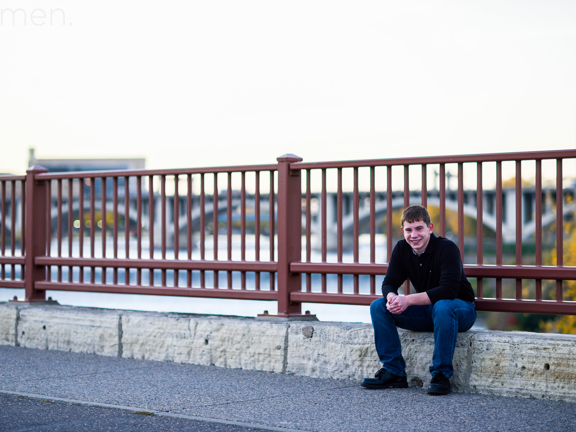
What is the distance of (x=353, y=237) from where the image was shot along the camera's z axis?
4.89 meters

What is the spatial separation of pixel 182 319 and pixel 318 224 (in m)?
55.0

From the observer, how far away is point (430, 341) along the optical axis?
4.31 metres

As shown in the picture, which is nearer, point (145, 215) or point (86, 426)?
point (86, 426)

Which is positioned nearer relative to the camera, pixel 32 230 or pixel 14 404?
pixel 14 404

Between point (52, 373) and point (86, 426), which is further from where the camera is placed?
point (52, 373)

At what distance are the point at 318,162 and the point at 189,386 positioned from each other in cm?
180

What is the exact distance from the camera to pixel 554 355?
3930 mm

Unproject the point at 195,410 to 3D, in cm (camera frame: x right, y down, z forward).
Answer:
(-50, 105, 371)

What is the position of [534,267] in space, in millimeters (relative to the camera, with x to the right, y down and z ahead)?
(1513, 318, 4225)

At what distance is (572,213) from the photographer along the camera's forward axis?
3653 centimetres

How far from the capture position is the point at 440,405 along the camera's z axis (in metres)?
3.81

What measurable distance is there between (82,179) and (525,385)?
13.3 ft

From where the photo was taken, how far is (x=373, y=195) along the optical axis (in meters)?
4.72

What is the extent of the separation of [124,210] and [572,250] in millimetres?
25164

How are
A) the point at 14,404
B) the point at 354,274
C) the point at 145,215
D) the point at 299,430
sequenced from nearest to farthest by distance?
the point at 299,430 → the point at 14,404 → the point at 354,274 → the point at 145,215

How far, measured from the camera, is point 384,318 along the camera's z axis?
4.23m

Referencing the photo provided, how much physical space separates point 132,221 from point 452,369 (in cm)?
6531

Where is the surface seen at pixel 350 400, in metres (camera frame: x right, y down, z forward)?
(0.36, 1.07, 3.98)

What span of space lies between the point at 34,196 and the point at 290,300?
2.83m

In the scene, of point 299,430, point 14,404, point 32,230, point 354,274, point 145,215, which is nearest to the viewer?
point 299,430

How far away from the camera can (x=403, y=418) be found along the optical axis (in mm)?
3514

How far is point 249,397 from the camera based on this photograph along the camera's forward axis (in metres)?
4.04
